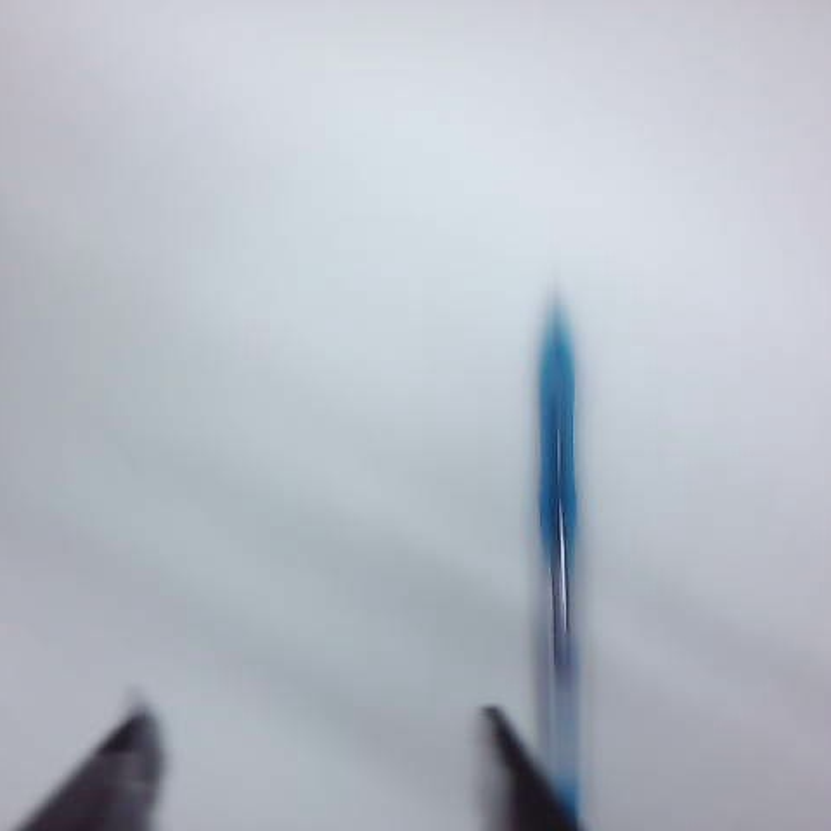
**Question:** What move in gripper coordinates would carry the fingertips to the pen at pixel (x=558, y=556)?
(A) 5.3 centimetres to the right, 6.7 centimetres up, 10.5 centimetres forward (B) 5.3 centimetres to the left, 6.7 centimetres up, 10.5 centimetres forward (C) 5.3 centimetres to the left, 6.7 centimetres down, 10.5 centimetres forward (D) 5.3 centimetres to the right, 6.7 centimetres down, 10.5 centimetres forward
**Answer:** D

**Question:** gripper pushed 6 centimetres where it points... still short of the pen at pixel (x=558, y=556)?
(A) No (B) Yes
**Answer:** B

